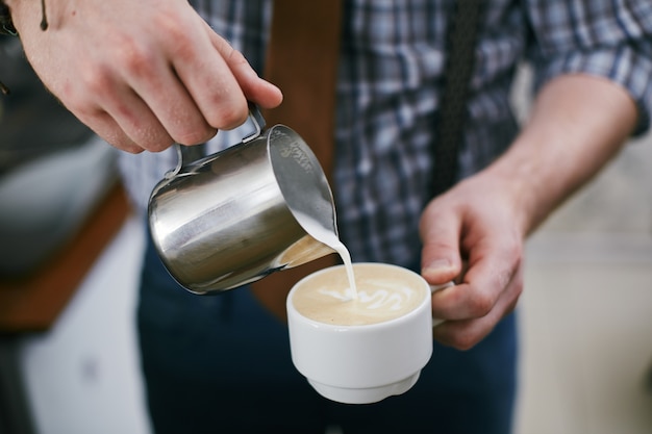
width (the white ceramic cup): 84mm.
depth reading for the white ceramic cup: 547mm.
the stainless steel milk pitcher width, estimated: 79mm.
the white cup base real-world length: 55mm.
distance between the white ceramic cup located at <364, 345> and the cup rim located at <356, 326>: 11mm.
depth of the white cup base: 565mm.
